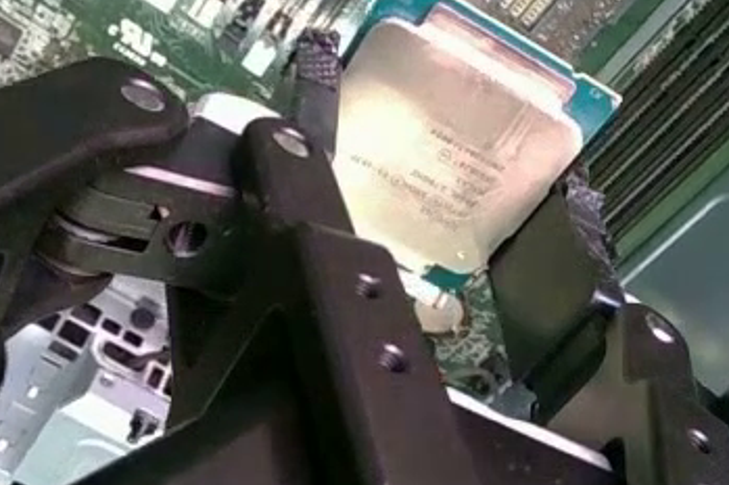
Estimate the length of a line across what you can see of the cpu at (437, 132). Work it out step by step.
Actual size: about 4.2 cm
Endpoints: (344, 74), (540, 198)
Apparent size = sqrt((540 - 344)^2 + (198 - 74)^2) = 232 px
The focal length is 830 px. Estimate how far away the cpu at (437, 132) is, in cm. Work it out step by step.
Distance from the camera = focal length * actual size / apparent size = 830 * 4.2 / 232 = 15.0 cm
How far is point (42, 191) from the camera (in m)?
0.085
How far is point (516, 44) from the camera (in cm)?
14.2
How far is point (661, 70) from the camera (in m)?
0.259
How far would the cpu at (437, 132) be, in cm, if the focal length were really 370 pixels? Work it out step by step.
Distance from the camera = focal length * actual size / apparent size = 370 * 4.2 / 232 = 6.7 cm
